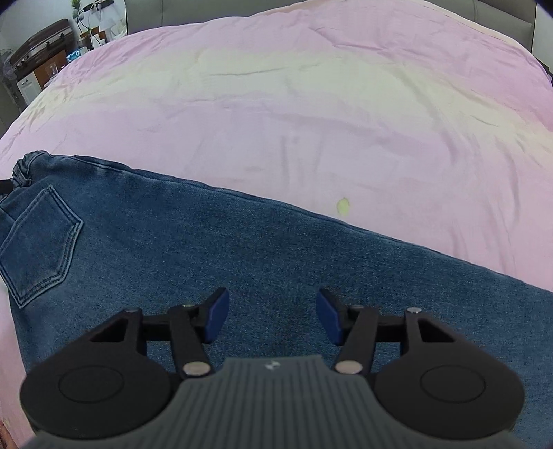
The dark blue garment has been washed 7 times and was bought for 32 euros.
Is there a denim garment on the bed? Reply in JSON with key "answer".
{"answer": "yes"}
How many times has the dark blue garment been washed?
7 times
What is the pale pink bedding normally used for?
covering a bed
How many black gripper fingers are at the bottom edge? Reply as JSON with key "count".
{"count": 2}
How far into the scene is pixel (430, 219), counting from the camera? Measure in cm. Number only.
24.5
